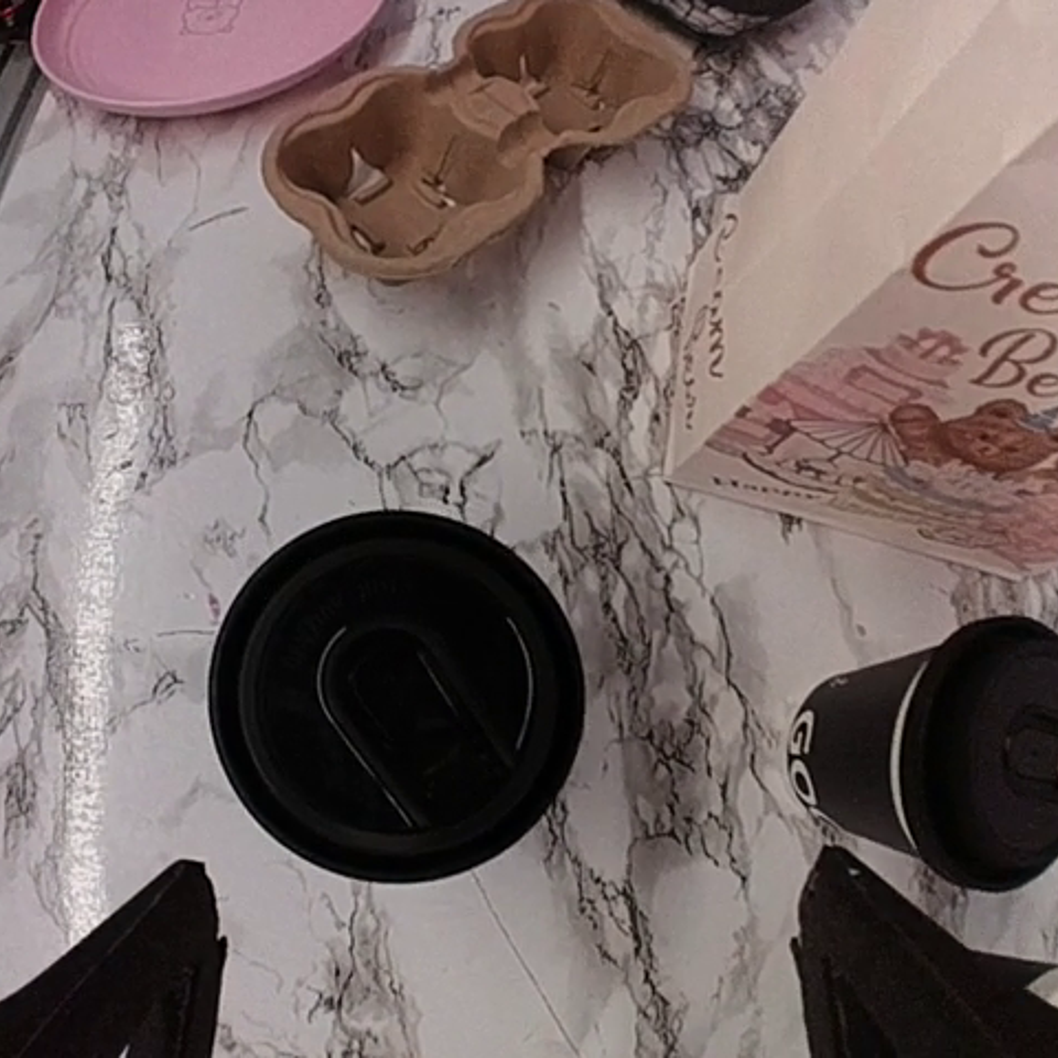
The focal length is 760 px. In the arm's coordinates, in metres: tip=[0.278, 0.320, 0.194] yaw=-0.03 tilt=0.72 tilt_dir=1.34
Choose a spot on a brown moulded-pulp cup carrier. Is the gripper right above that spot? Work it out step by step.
Brown moulded-pulp cup carrier: pixel (479, 124)
Spot straight below the gripper: (458, 835)
Error right in the picture ≈ 0.016 m
Error up in the picture ≈ 0.268 m
Picture right, in the arm's axes = (cos(yaw), sin(yaw)) = (cos(-0.03), sin(-0.03)) = (1.000, -0.030)
Picture up, in the arm's axes = (-sin(yaw), cos(yaw)) = (0.030, 1.000)
Move = error right × picture right + error up × picture up = 0.016 × (1.000, -0.030) + 0.268 × (0.030, 1.000) = (0.024, 0.268) m
Target = tip + move = (0.278, 0.320) + (0.024, 0.268) = (0.302, 0.588) m
Length of the move = √(0.024² + 0.268²) = 0.269 m
Lined up (within 0.02 m)? 0.269 ≥ 0.02, so no
